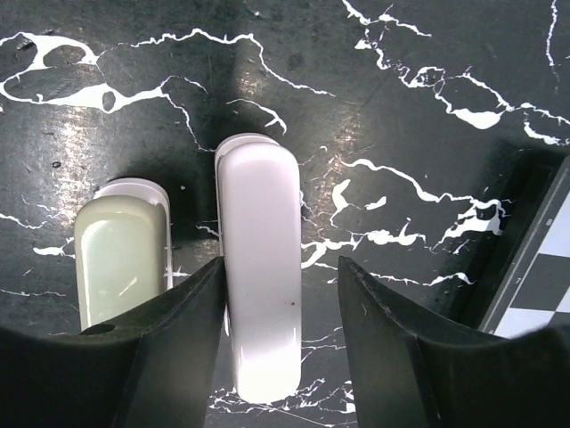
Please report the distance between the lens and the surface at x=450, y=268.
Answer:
Around 0.203 m.
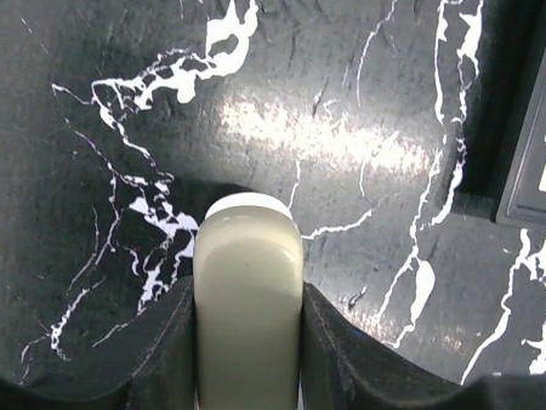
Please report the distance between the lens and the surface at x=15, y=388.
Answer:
Around 0.038 m.
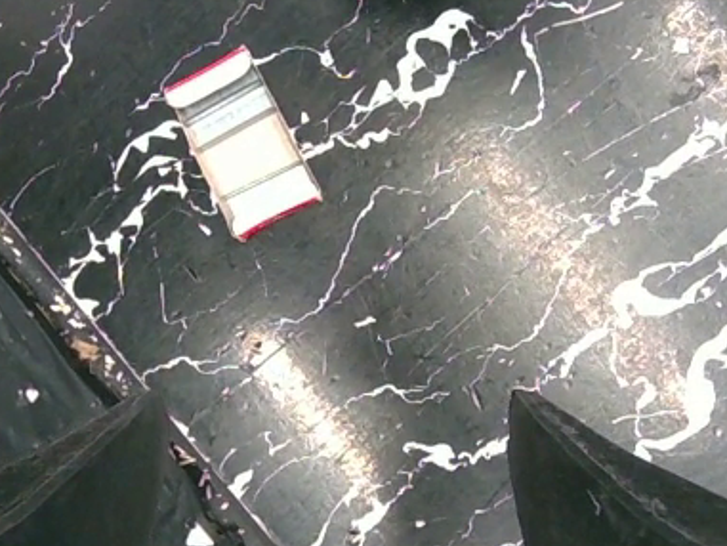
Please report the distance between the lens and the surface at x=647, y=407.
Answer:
Around 0.300 m.
